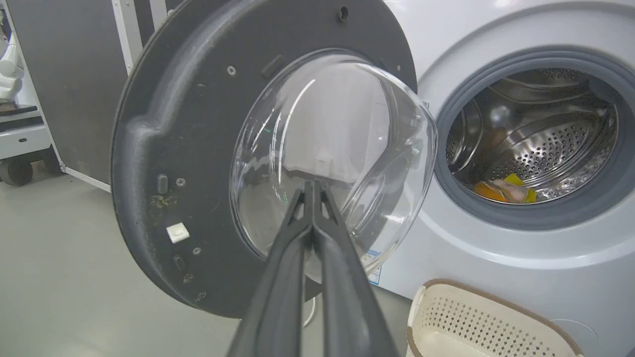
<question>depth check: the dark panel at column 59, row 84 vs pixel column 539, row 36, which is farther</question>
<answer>The dark panel at column 59, row 84 is the farther one.</answer>
